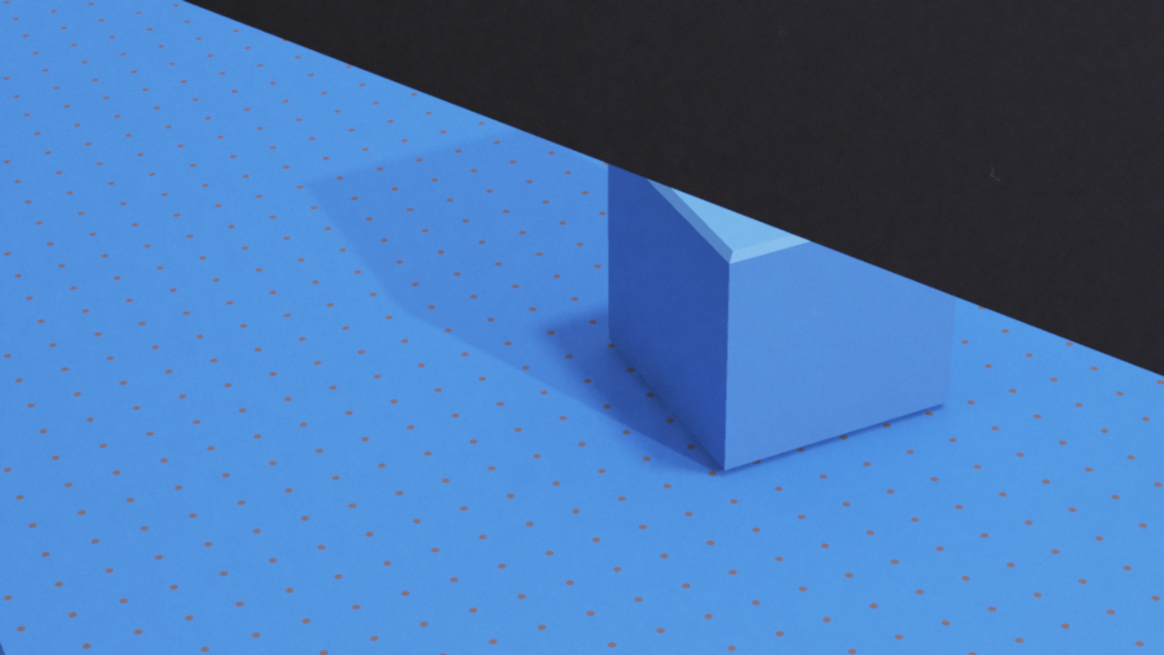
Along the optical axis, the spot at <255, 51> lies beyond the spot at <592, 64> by 334 mm.
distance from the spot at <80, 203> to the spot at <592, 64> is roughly 300 mm
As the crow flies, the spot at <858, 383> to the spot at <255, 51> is 198 mm.
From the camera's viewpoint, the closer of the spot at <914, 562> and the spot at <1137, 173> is the spot at <1137, 173>.
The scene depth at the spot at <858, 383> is 530 mm.
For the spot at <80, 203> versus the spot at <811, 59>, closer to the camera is the spot at <811, 59>.
